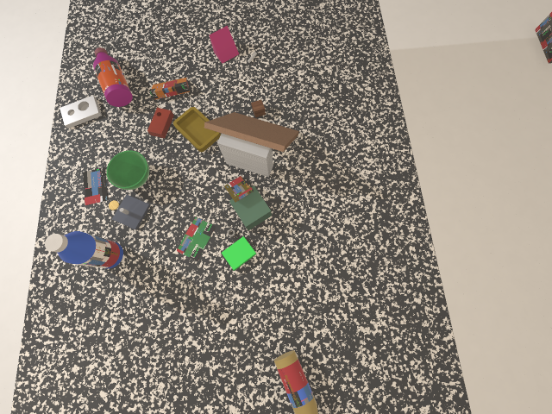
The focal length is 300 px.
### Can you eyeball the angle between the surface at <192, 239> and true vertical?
About 90°

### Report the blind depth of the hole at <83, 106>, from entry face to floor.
About 0.5 inches

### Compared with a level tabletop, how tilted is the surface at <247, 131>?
About 47°

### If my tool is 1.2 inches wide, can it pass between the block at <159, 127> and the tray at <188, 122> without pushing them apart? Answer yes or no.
No

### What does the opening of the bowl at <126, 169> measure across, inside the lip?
About 3.4 inches

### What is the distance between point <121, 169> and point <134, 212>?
About 4.4 inches

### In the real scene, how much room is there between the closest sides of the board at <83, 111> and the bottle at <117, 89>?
About 1.3 inches

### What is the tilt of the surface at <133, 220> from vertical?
About 89°

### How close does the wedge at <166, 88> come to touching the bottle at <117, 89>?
About 1.8 inches

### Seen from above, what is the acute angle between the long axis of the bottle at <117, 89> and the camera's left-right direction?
About 63°

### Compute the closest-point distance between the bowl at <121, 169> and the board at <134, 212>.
About 0.6 inches

